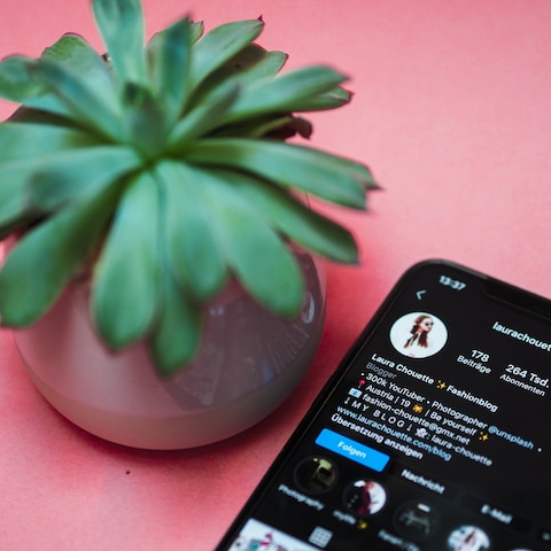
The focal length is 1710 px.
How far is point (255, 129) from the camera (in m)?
0.371
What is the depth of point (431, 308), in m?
0.419
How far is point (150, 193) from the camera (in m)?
0.352
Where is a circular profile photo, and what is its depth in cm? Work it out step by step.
Location: (418, 334)
Opposite edges: (390, 335), (445, 334)
Apparent size = sqrt((445 - 390)^2 + (335 - 334)^2) = 55 px
Actual size: about 1.3 cm
Depth = focal length * actual size / apparent size = 1710 * 1.3 / 55 = 40.4 cm
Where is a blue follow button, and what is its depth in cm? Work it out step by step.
Location: (352, 450)
Opposite edges: (317, 436), (386, 464)
Apparent size = sqrt((386 - 317)^2 + (464 - 436)^2) = 74 px
Actual size: about 1.7 cm
Depth = focal length * actual size / apparent size = 1710 * 1.7 / 74 = 39.3 cm
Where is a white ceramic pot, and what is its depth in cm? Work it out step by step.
Location: (187, 396)
Opposite edges: (36, 385), (316, 350)
Apparent size = sqrt((316 - 36)^2 + (385 - 350)^2) = 282 px
Actual size: about 6.2 cm
Depth = focal length * actual size / apparent size = 1710 * 6.2 / 282 = 37.6 cm
